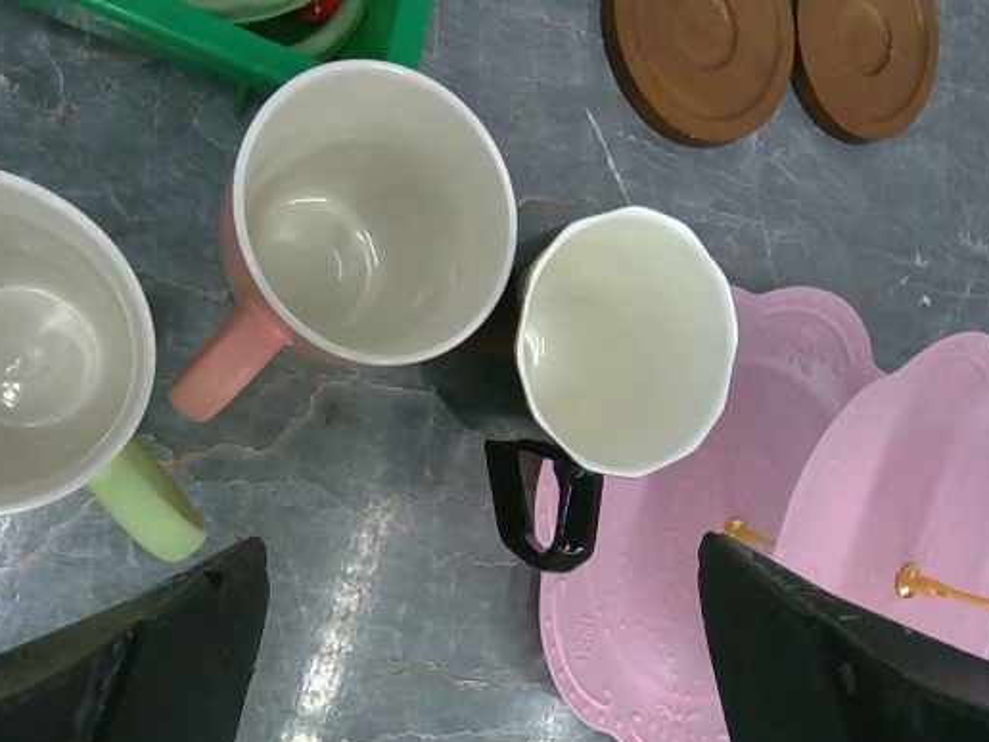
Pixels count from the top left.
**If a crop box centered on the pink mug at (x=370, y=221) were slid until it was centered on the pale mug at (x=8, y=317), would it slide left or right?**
Left.

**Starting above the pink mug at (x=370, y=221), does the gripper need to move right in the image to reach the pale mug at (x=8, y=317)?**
No.

